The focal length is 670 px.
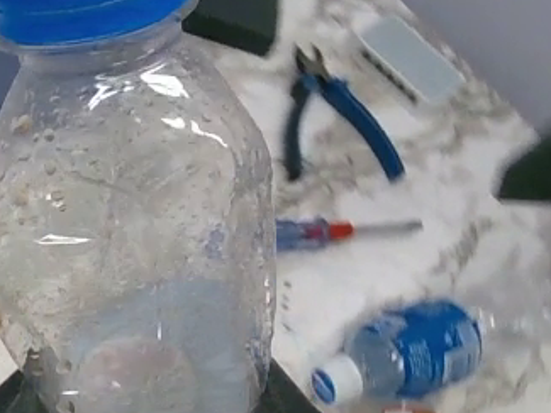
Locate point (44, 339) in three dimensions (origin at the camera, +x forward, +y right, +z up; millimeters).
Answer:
(101, -37, -21)

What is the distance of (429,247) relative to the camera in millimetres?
586

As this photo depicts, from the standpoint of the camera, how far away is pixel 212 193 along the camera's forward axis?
0.104 metres

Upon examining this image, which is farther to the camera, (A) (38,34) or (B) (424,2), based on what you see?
(B) (424,2)

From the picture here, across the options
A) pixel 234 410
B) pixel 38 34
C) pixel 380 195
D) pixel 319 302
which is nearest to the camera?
pixel 38 34

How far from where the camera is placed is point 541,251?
2.103 ft

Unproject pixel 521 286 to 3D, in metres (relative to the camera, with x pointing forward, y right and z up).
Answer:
(0.605, 0.212, -0.072)

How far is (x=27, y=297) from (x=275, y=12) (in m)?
0.570

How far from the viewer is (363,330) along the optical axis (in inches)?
18.42

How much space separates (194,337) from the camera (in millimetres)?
106

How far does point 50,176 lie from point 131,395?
0.038m

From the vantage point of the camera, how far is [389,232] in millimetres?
576

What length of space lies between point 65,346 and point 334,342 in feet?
1.338

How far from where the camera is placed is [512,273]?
61.0cm

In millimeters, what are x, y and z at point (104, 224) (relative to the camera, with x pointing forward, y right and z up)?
(97, -25, -3)

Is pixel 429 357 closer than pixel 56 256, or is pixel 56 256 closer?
pixel 56 256

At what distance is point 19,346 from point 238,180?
0.045m

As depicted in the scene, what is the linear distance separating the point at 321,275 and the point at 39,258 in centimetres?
43.4

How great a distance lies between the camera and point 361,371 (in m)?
0.442

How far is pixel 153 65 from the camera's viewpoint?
0.322ft

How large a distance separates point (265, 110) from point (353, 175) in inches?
3.74

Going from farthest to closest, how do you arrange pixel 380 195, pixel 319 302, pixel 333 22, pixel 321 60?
pixel 333 22 > pixel 321 60 > pixel 380 195 > pixel 319 302
